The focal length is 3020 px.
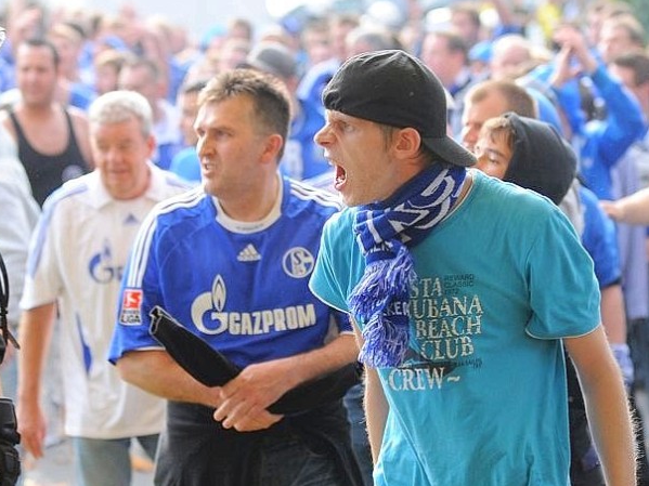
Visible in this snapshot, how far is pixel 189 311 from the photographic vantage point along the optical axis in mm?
9110

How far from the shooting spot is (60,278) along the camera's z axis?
1185 cm

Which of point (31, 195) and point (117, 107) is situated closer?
point (117, 107)

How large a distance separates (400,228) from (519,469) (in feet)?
1.98

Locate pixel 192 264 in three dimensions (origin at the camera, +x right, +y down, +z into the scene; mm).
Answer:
(-401, 66, 9144)

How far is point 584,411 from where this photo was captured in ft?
28.6

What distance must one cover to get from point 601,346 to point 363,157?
694 mm

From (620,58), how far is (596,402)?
1278cm

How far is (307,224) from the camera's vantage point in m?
9.32

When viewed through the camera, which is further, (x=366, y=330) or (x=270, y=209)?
(x=270, y=209)

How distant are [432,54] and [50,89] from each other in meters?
3.39

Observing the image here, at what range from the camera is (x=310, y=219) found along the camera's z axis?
936cm

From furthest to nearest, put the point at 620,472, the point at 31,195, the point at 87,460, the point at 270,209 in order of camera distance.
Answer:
the point at 31,195 > the point at 87,460 > the point at 270,209 > the point at 620,472

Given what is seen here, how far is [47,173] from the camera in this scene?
16798 millimetres

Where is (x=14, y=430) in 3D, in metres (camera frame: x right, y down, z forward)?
(-0.86, 0.52, 8.35)

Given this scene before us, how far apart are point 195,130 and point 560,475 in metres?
2.94

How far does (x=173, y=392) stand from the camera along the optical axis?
904cm

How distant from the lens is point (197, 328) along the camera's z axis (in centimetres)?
909

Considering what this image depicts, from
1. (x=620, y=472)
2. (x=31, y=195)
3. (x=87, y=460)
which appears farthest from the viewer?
(x=31, y=195)

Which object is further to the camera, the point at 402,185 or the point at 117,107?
the point at 117,107

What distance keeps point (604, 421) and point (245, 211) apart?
2640mm

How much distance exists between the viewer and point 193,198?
30.9 ft

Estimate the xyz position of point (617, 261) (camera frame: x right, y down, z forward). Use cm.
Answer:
(104, 7, 1075)
